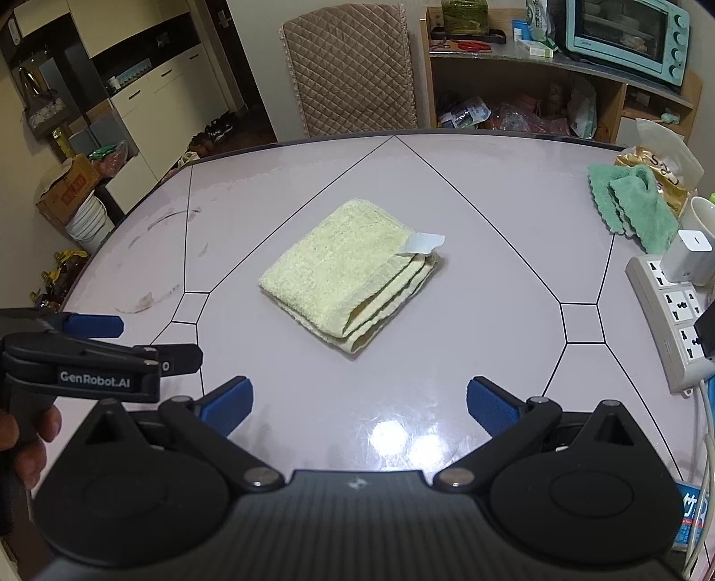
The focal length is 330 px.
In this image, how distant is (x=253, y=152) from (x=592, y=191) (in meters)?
0.578

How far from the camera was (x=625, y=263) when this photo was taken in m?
0.288

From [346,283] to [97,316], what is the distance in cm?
22.8

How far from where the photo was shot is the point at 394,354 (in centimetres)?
28.7

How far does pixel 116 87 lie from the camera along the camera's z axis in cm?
144.8

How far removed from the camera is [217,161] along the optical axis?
581mm

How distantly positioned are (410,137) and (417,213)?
0.195 meters

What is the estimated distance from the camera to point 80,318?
0.619ft

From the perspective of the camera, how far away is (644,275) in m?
0.245

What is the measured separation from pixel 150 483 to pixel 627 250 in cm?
44.5

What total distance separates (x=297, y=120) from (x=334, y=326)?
1.302m

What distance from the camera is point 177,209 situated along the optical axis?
50.6 centimetres

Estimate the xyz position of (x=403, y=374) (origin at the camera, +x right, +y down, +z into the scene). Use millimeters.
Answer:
(36, 61, 275)

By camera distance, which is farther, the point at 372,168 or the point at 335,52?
the point at 335,52

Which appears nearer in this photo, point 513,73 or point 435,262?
point 435,262

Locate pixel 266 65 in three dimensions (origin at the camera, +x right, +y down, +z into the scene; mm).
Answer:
(-381, -959, 1059)

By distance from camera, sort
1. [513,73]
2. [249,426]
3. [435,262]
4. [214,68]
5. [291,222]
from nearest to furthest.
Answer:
[249,426] < [435,262] < [291,222] < [513,73] < [214,68]

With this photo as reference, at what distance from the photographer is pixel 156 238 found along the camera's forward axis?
47.1 centimetres

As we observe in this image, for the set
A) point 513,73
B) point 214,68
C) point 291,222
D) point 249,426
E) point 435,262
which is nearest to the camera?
point 249,426

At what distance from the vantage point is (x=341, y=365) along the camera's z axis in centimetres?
29.0

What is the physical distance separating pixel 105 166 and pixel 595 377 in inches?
96.59

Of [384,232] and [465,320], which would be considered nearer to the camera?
[465,320]

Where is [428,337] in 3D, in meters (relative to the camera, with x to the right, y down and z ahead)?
(0.060, 0.031, 0.290)
